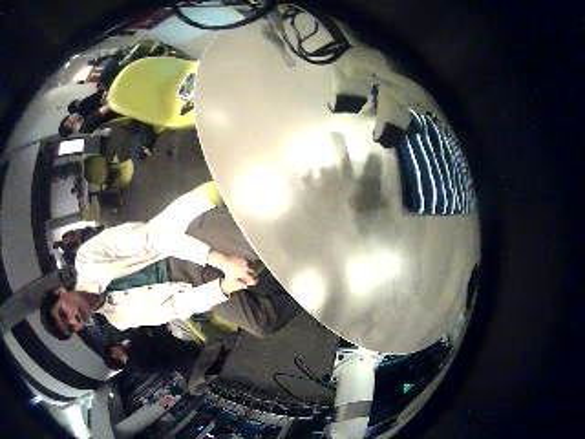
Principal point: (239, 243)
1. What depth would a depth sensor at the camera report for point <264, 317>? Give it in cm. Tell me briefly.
Looks like 51.6 cm.
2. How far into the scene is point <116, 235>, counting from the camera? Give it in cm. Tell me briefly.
About 43.1 cm.
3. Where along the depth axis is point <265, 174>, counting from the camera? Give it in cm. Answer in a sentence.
The depth is 14.9 cm.
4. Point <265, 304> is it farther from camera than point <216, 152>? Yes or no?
yes
